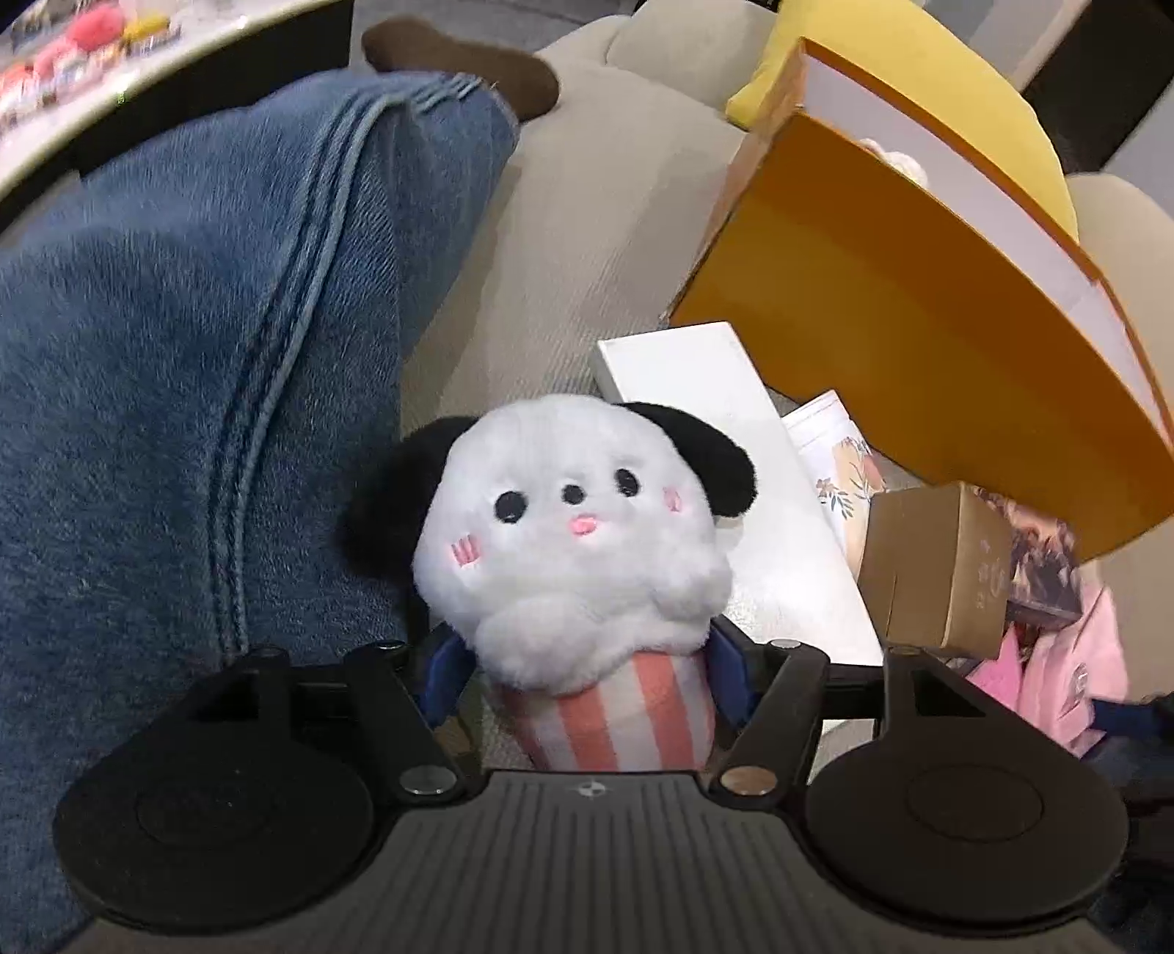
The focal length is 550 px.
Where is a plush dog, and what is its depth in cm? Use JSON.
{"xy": [552, 528], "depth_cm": 10.4}
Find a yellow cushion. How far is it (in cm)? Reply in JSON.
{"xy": [947, 94], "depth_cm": 29.3}
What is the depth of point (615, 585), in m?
0.104
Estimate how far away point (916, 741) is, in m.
0.059
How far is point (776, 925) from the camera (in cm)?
3.7
